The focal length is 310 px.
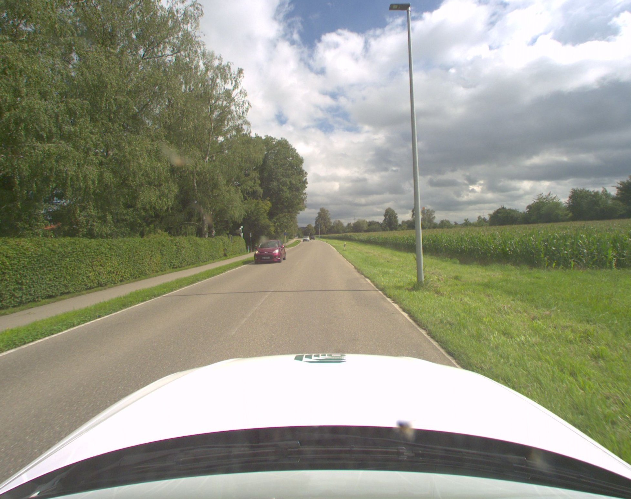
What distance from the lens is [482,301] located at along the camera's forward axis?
730 cm

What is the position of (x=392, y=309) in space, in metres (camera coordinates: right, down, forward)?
(1.58, 1.19, 6.47)

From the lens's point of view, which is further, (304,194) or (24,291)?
(304,194)

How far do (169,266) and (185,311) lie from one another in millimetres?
16386

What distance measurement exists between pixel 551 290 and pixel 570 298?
46.5 inches

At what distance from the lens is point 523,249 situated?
48.2 ft

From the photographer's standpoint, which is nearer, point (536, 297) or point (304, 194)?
point (536, 297)

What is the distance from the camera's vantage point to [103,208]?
17.8m

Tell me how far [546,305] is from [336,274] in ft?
23.5

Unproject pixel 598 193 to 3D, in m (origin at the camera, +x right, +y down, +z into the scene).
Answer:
(70.44, -13.88, 77.32)

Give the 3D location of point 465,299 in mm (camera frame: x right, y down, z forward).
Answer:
(3523, 1150, 7437)

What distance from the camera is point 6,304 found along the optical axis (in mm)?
10379

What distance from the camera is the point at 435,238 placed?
24.6 metres

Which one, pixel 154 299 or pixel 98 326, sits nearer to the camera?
pixel 98 326

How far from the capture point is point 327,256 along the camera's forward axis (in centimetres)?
2445

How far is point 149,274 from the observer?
19293 millimetres

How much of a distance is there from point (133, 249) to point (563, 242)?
844 inches

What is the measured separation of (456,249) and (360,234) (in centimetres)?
4950

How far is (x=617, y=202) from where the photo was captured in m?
72.1

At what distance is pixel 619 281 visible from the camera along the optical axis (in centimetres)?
989

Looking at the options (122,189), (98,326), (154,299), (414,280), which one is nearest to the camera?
(98,326)

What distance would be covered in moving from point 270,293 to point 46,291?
9484 mm

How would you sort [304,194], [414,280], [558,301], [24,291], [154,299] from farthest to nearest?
[304,194], [24,291], [414,280], [154,299], [558,301]
